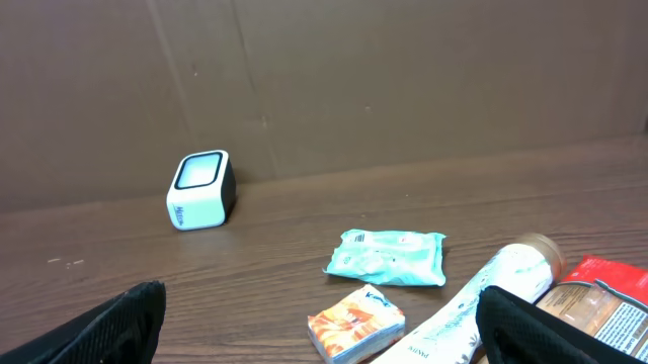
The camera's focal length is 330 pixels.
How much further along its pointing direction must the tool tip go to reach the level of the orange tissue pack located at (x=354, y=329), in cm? Around 12.5cm forward.
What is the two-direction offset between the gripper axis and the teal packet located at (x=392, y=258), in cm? Move 7.4cm right and 14.9cm down.
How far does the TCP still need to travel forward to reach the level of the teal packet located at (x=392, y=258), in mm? I'd say 212mm.
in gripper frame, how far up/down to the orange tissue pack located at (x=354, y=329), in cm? It's 15.5cm down in the gripper's frame.
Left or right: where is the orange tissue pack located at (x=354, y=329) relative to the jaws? Easy: right.
